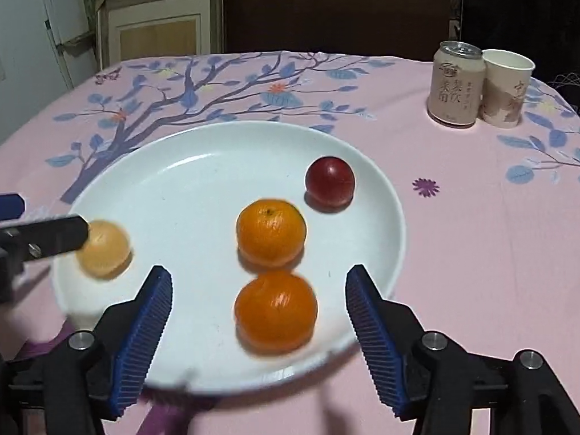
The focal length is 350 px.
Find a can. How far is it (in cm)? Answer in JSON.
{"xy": [459, 68], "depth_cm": 32.6}
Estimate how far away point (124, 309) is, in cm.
9.1
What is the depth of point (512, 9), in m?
0.81
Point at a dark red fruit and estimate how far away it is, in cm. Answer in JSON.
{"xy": [329, 176], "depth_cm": 26.1}
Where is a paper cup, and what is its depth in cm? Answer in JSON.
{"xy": [510, 71], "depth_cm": 30.8}
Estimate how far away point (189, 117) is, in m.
0.44
